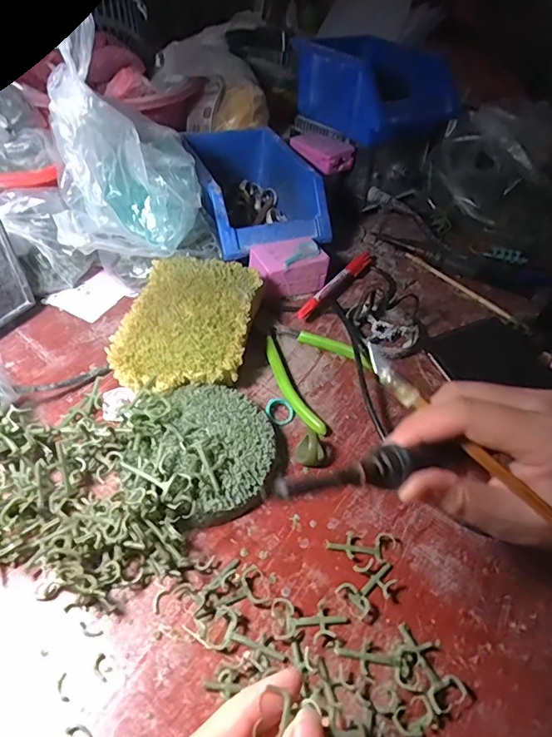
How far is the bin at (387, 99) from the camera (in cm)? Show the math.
Edges: (298, 92), (457, 92)
True size ≈ 19.2 cm
Apparent size = 457 - 298 = 159 px
Focal length ≈ 480 px
Depth = focal length × true size / apparent size = 480 × 19.2 / 159 = 58.0 cm
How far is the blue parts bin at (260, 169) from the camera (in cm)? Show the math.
Edges: (219, 132), (243, 259)
True size ≈ 14.4 cm
Apparent size = √((243 - 219)² + (259 - 132)²) = 129 px
Depth = focal length × true size / apparent size = 480 × 14.4 / 129 = 53.6 cm
